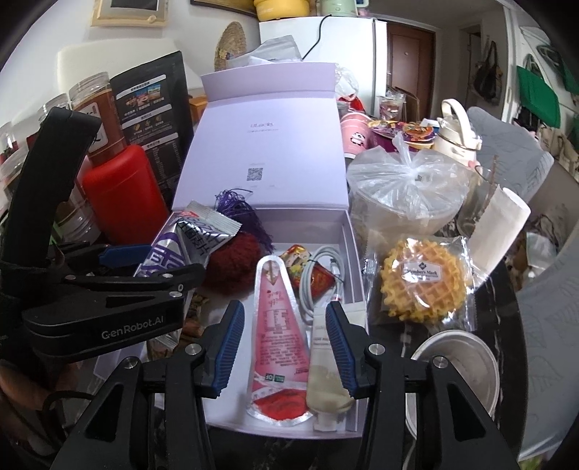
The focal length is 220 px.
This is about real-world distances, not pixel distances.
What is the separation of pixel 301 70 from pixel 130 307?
377mm

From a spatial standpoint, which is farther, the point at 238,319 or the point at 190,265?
the point at 190,265

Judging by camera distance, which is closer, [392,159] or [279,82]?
[392,159]

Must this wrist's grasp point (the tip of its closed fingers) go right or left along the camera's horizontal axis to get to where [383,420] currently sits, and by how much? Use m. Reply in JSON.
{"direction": "right", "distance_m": 0.025}

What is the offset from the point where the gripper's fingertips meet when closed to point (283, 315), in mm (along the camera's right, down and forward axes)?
(-2, 22, 54)

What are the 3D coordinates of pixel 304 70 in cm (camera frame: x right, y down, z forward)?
(3.1, -28.2, 27.3)

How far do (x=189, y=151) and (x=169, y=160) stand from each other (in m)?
0.041

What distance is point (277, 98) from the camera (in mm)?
304

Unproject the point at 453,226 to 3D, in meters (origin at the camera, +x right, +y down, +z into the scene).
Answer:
(0.286, -0.035, 0.299)

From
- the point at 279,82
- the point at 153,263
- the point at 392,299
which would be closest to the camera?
the point at 153,263

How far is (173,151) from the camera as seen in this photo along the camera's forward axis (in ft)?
0.969

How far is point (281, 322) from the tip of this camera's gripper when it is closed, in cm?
5.8

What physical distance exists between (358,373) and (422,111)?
157.80 inches

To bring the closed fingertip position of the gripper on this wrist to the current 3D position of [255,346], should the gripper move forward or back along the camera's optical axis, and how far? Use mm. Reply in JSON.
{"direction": "forward", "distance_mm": 43}

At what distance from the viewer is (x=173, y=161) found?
0.304 m

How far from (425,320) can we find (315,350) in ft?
0.358

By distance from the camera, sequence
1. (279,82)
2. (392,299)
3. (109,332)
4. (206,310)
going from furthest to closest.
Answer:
(279,82) > (206,310) > (392,299) > (109,332)

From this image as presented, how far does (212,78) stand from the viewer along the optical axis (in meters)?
0.284

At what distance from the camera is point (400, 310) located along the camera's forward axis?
18.3 cm

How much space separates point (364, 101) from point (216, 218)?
33.96 inches

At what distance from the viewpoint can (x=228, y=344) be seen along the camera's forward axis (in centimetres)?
8.2

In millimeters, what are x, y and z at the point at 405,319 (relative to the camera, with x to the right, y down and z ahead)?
(114, 68, 182)

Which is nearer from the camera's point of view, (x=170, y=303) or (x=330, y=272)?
(x=170, y=303)

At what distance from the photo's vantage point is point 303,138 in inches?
10.75

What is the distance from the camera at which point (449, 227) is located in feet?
0.978

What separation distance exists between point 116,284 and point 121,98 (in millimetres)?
317

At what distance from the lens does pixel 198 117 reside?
0.429 meters
